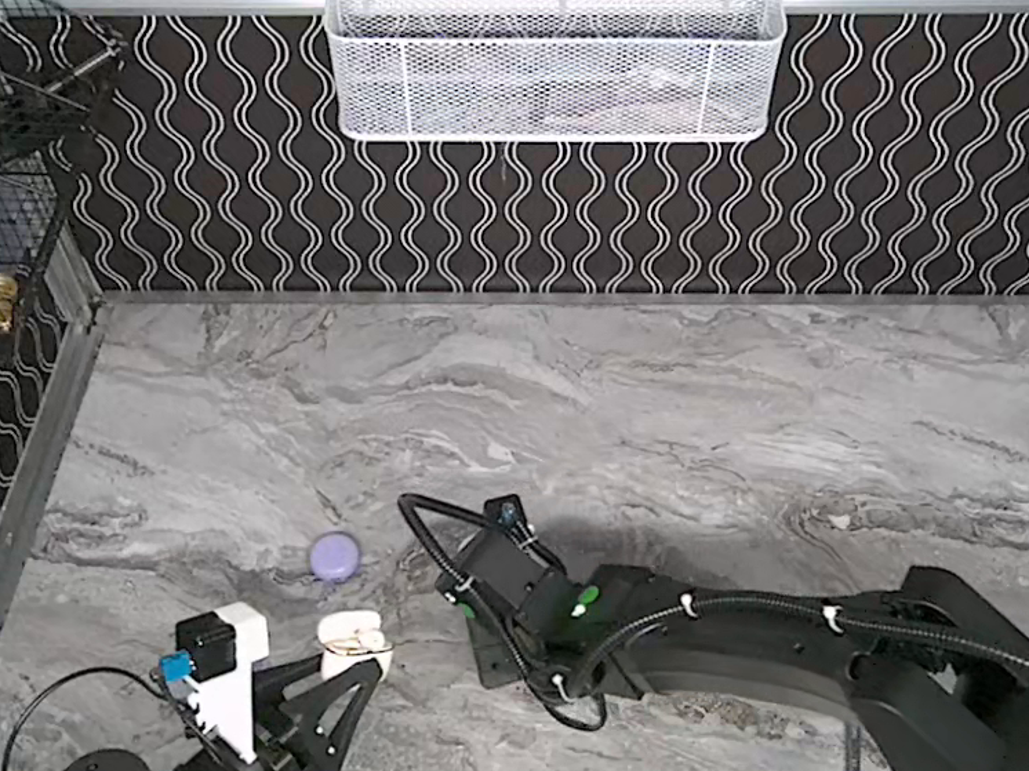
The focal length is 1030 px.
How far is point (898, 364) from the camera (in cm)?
117.1
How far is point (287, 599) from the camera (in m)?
0.986
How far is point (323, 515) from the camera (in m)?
1.039
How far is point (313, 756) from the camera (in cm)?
66.1
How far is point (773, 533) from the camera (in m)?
1.035
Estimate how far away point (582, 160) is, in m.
1.129
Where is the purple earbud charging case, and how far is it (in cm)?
(335, 557), 100.4 cm
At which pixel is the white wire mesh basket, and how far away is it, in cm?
(436, 54), 103.9 cm
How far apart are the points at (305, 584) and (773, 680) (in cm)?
54.9
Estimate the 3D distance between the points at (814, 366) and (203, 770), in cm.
79.9
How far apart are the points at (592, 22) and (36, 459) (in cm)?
83.9
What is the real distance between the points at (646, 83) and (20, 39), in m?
0.608
